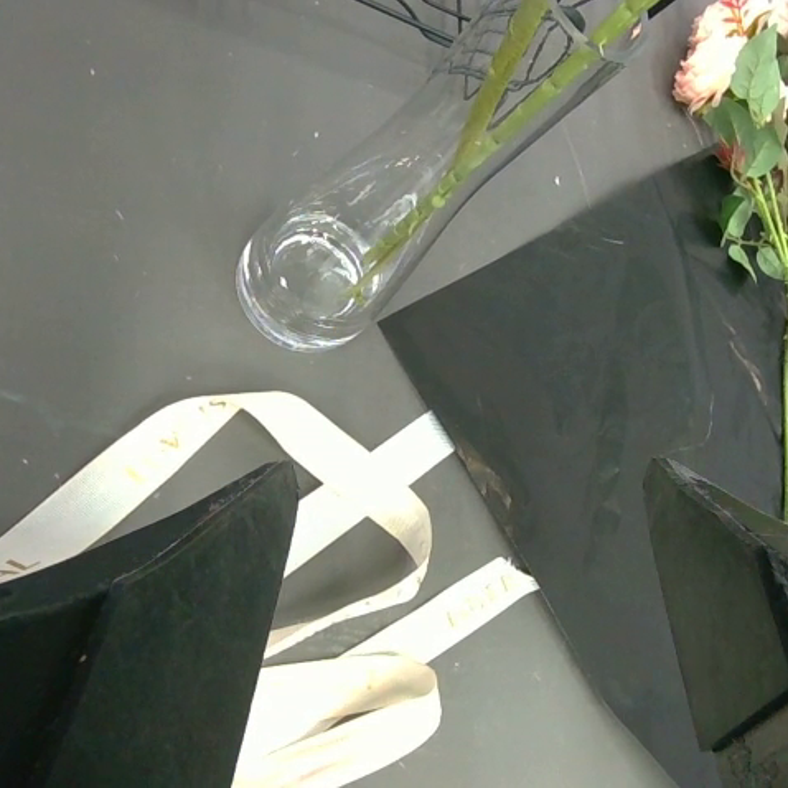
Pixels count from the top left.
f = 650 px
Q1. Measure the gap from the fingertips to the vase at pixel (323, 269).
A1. 18.7 centimeters

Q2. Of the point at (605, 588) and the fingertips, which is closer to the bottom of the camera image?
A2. The point at (605, 588)

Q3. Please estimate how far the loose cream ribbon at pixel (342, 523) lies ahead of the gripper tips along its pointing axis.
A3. 6.8 centimeters

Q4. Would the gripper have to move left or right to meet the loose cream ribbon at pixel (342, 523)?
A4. Left

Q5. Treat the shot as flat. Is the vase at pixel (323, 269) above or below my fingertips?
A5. Above

